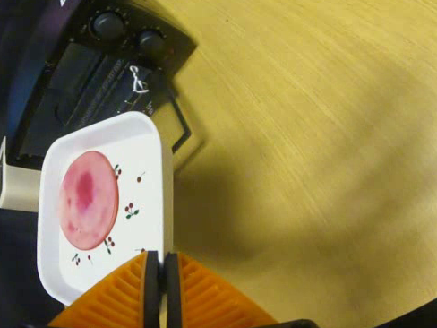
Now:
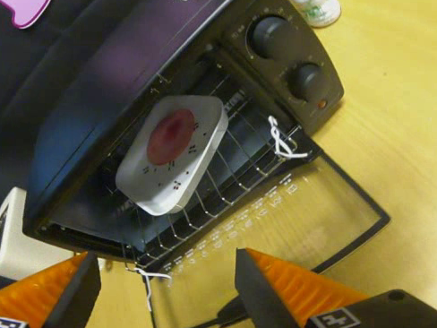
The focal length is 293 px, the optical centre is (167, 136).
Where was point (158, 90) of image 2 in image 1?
[49, 70]
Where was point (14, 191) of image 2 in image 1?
[5, 139]
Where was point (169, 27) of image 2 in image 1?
[51, 27]
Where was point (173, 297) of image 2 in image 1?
hidden
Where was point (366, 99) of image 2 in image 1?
[211, 42]
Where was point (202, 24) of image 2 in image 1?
[60, 31]
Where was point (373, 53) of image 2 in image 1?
[225, 3]
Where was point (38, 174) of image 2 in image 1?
[9, 123]
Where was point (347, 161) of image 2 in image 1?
[195, 89]
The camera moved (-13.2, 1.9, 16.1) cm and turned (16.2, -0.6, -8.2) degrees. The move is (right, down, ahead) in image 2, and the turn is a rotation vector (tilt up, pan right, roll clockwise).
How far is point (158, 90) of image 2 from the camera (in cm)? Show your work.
In image 1: (49, 70)
Lens distortion: too large to triangulate
Depth by eye ~ 19.8 cm
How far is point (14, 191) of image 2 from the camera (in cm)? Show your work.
In image 1: (5, 139)
Lens distortion: too large to triangulate
Depth by eye ~ 53.5 cm
